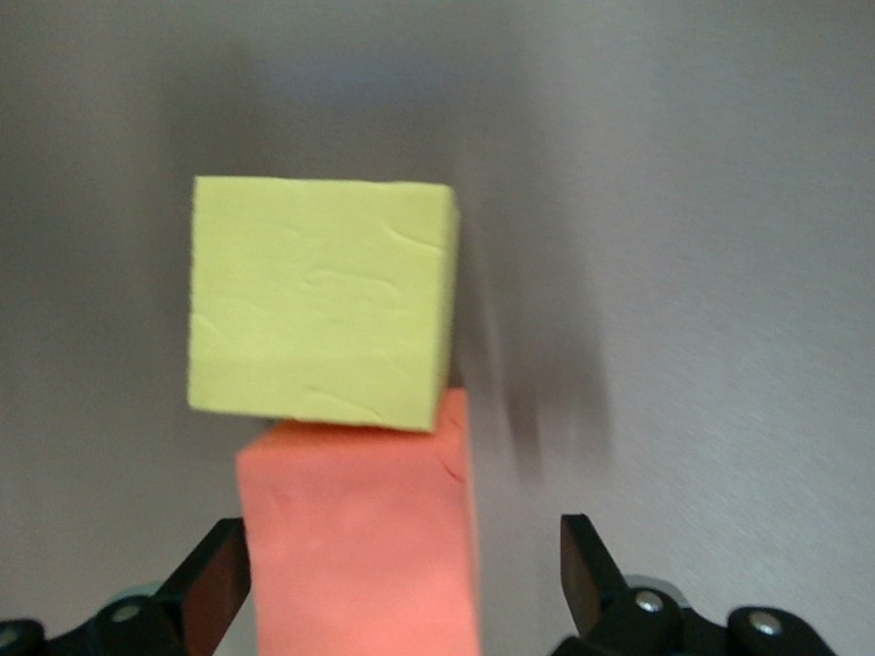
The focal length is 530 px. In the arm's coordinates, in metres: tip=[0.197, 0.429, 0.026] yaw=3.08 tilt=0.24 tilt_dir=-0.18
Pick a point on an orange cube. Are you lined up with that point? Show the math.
Orange cube: at (362, 541)
Spot straight below the gripper: (405, 522)
Error right in the image ≈ -0.002 m
Error up in the image ≈ 0.010 m, after correcting for the viewing angle (in raw pixels, the point is below the landing spot)
Image right, in the arm's axes = (cos(yaw), sin(yaw)) = (cos(3.08), sin(3.08)) = (-0.998, 0.062)
Image up, in the arm's axes = (-sin(yaw), cos(yaw)) = (-0.062, -0.998)
Move = error right × image right + error up × image up = -0.002 × (-0.998, 0.062) + 0.010 × (-0.062, -0.998) = (0.001, -0.010) m
Goal = tip + move = (0.197, 0.429) + (0.001, -0.010) = (0.198, 0.419) m
Distance to move = √(0.001² + (-0.010)²) = 0.010 m
Lined up (within 0.02 m)? 0.010 < 0.02, so yes
